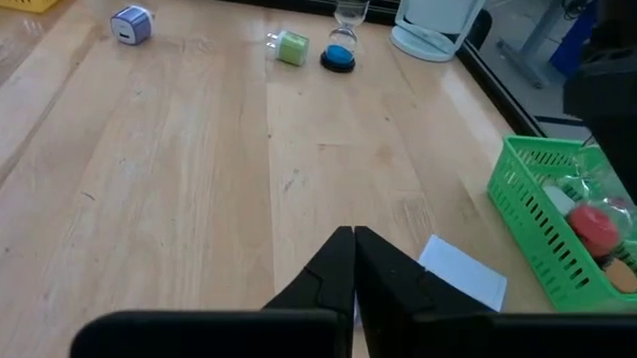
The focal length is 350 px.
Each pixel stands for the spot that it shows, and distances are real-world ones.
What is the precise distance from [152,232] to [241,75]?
0.218 meters

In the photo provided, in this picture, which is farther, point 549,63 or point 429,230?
point 549,63

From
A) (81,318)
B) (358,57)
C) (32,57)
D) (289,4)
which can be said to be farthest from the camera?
(289,4)

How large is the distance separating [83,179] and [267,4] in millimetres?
391

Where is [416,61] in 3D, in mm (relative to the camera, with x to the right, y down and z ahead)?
(142, -169, 501)

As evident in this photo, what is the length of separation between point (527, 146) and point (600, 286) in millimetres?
133

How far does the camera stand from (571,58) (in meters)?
2.475

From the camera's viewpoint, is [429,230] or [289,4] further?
[289,4]

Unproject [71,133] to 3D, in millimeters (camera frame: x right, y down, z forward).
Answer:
(-204, -37, 287)

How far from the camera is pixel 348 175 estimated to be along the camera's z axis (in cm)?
31.6

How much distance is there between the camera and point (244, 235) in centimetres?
25.3

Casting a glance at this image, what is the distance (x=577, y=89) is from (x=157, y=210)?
0.258 meters

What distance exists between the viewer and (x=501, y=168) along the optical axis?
30.9cm

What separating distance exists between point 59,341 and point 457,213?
29.7 cm

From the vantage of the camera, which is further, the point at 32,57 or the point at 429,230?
the point at 32,57

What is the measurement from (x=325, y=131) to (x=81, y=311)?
24.5cm

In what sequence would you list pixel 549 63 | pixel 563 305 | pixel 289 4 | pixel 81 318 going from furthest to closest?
pixel 549 63, pixel 289 4, pixel 563 305, pixel 81 318

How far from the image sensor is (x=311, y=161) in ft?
1.046

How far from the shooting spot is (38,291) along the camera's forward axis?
0.201m

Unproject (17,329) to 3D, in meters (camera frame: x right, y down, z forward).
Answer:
(-0.162, 0.081, 0.187)

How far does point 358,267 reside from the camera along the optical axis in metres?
0.086

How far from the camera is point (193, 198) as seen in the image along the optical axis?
26.7cm

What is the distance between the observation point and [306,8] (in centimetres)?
53.7
